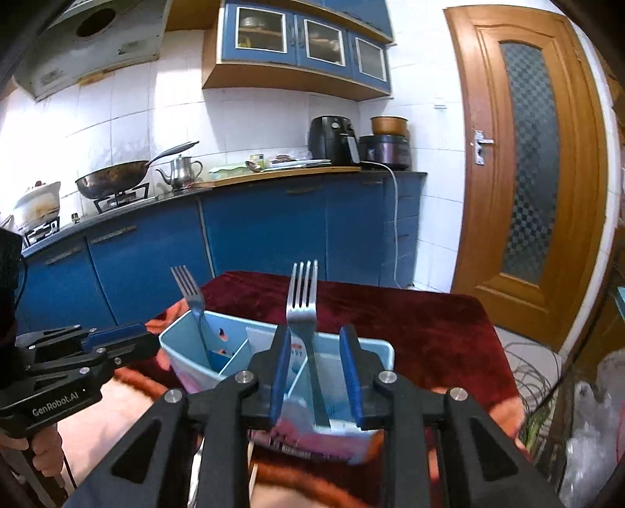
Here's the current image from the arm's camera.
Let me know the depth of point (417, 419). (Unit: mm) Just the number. 55
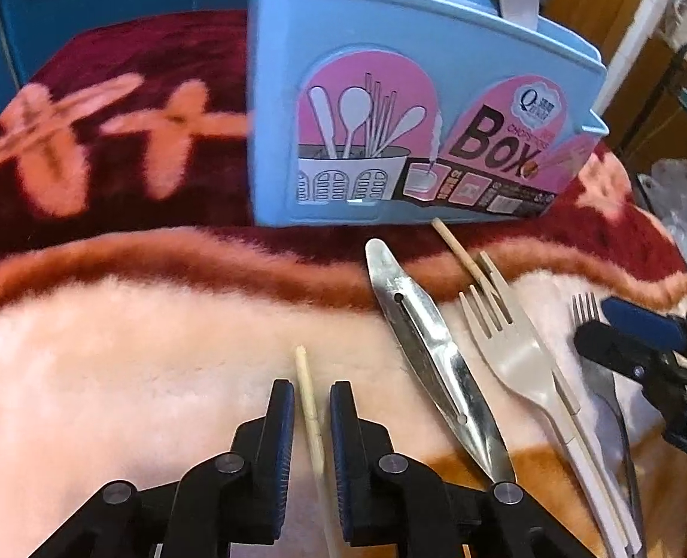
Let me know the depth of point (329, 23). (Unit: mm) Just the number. 89
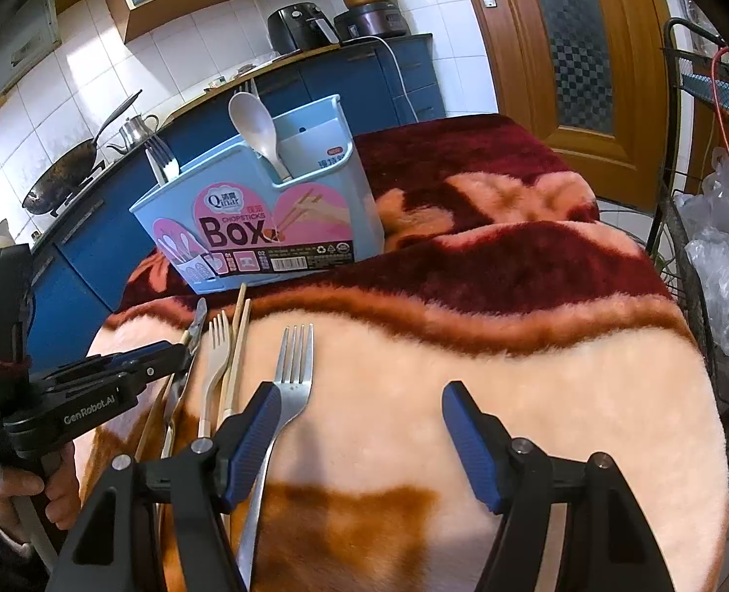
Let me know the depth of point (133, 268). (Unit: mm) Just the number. 606
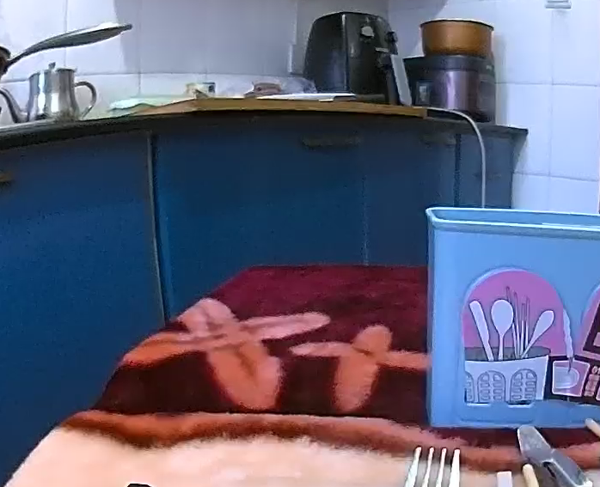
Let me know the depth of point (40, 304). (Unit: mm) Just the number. 619
